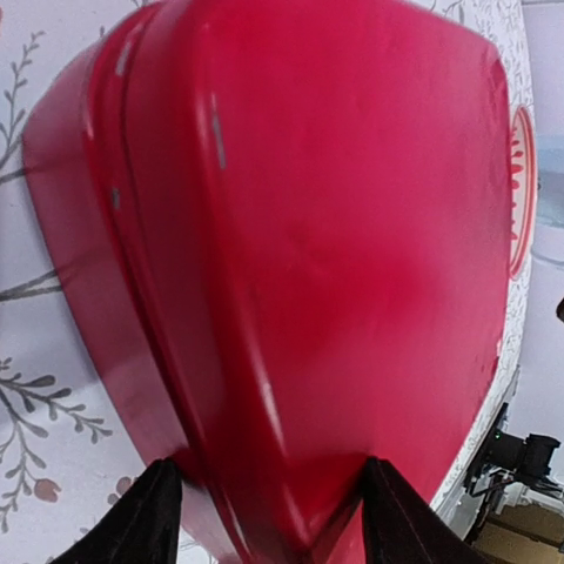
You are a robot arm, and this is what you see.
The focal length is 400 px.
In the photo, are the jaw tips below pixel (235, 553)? Nope.
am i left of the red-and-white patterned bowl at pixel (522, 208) yep
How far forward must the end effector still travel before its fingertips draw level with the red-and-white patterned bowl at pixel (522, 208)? The red-and-white patterned bowl at pixel (522, 208): 0.196 m.
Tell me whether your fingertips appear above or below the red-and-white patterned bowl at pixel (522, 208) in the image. In the image, the fingertips are below the red-and-white patterned bowl at pixel (522, 208).
